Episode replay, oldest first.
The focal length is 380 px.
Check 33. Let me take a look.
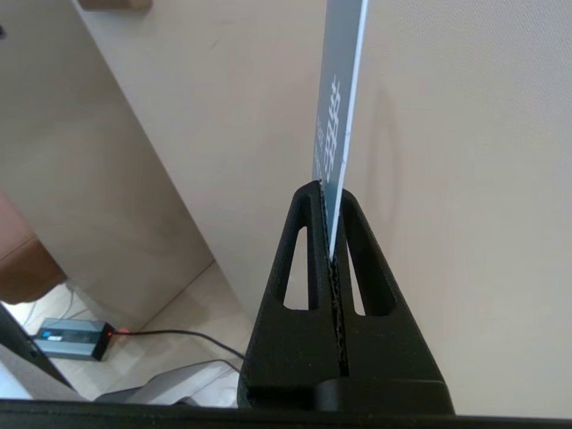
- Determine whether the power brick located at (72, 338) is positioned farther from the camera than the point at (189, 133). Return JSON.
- {"value": true}
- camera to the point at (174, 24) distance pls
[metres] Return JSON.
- {"value_m": 0.360}
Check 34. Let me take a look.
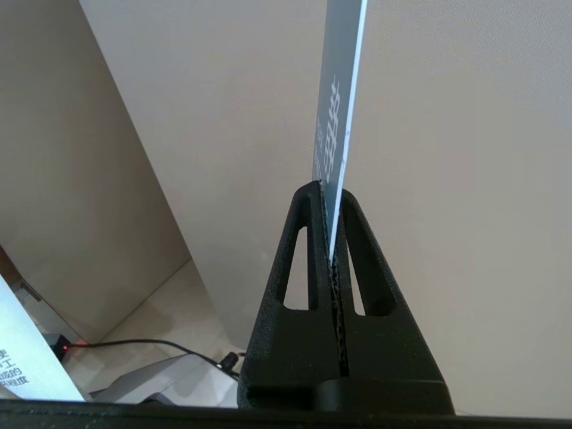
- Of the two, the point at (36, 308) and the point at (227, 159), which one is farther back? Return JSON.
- {"value": "point at (36, 308)"}
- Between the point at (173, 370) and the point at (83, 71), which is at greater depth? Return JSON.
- {"value": "point at (83, 71)"}
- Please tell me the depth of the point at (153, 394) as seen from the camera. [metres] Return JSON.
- {"value_m": 0.665}
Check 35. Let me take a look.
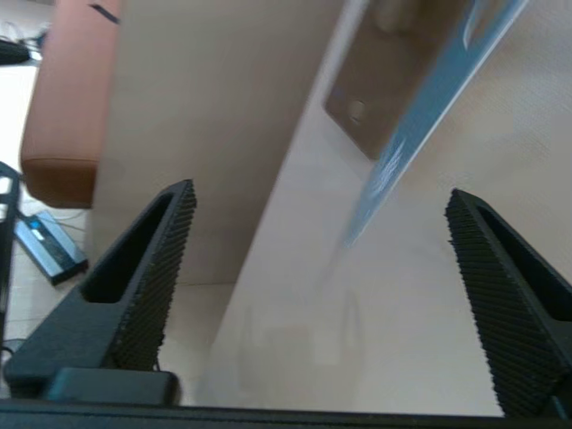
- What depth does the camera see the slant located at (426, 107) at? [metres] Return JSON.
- {"value_m": 0.248}
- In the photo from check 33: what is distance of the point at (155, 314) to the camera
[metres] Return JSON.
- {"value_m": 1.097}
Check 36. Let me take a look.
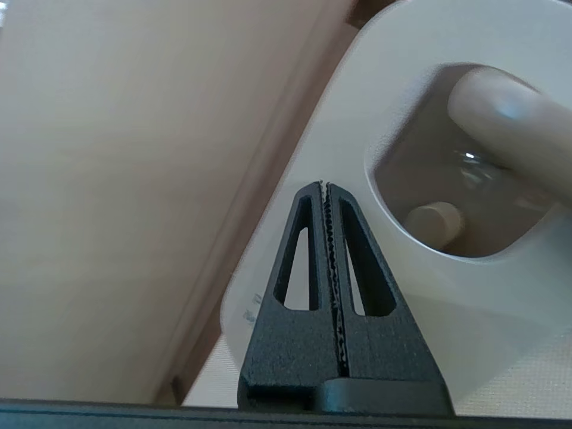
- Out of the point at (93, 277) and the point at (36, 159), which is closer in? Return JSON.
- {"value": "point at (36, 159)"}
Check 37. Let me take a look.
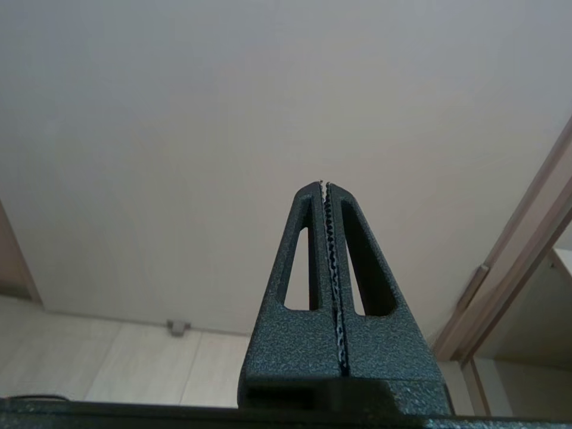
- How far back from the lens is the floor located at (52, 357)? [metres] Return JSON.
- {"value_m": 0.835}
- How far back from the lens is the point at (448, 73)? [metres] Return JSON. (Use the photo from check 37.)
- {"value_m": 0.534}
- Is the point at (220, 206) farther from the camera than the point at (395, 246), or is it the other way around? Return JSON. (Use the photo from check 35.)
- {"value": "point at (220, 206)"}
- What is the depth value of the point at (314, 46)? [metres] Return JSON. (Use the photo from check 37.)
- {"value_m": 0.521}
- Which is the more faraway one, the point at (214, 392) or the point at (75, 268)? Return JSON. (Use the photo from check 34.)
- {"value": "point at (75, 268)"}
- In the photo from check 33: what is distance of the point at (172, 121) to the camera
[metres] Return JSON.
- {"value_m": 0.476}
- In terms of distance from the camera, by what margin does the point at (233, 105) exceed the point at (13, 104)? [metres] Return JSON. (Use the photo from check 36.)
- {"value_m": 0.133}
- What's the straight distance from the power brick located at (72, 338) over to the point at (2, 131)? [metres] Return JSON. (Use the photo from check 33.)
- {"value_m": 0.611}
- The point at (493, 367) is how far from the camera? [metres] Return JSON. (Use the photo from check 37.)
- {"value_m": 0.865}
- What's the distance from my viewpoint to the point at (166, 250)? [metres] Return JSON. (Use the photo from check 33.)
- {"value_m": 1.051}
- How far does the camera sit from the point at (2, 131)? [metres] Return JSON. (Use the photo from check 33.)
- {"value_m": 0.679}
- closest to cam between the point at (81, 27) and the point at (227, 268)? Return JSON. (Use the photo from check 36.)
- {"value": "point at (81, 27)"}
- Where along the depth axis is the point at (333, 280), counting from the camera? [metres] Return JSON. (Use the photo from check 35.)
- {"value_m": 0.377}
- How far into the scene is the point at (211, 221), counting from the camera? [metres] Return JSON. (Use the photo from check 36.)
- {"value_m": 0.693}
